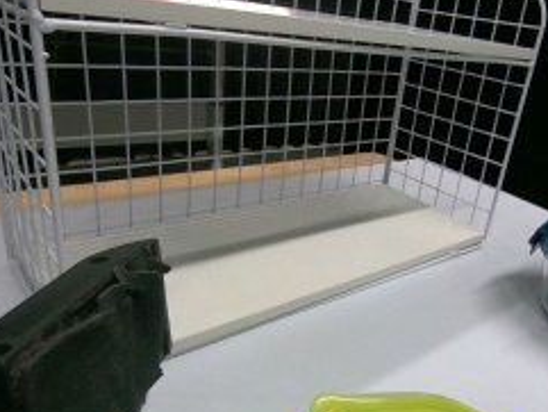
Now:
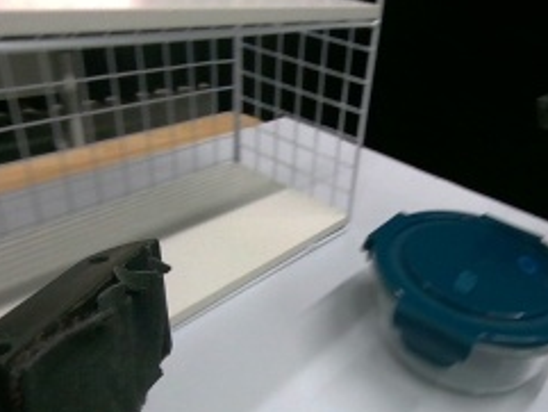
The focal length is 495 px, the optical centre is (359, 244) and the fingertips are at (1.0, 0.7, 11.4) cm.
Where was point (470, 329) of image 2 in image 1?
out of view
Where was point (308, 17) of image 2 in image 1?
[473, 49]
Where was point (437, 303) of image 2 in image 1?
out of view
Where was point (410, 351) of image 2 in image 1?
out of view
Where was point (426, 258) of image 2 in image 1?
out of view
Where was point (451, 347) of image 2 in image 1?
out of view
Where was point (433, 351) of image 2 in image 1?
out of view
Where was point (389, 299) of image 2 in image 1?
out of view
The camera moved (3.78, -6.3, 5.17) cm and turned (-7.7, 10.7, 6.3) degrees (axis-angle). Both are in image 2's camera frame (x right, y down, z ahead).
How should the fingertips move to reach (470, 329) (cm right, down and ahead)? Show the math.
Same point in image 1: out of view, so can't triangulate
Depth by eye ≈ 27.7 cm
Right of the camera = (x - centre x) * depth / focal length = (470 - 359) * 27.7 / 495 = 6.2 cm
Down from the camera = (y - centre y) * depth / focal length = (329 - 244) * 27.7 / 495 = 4.8 cm
Offset = (right, down, depth) - fingertips = (6.2, 4.8, 27.7) - (1.0, 0.7, 11.4) = (5.2, 4.1, 16.3) cm
Is that point where the fingertips would close? no
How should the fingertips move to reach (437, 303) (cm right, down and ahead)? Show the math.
Same point in image 1: out of view, so can't triangulate
Depth by eye ≈ 29.4 cm
Right of the camera = (x - centre x) * depth / focal length = (437 - 359) * 29.4 / 495 = 4.6 cm
Down from the camera = (y - centre y) * depth / focal length = (303 - 244) * 29.4 / 495 = 3.5 cm
Offset = (right, down, depth) - fingertips = (4.6, 3.5, 29.4) - (1.0, 0.7, 11.4) = (3.6, 2.8, 18.0) cm
Is that point where the fingertips would close? no
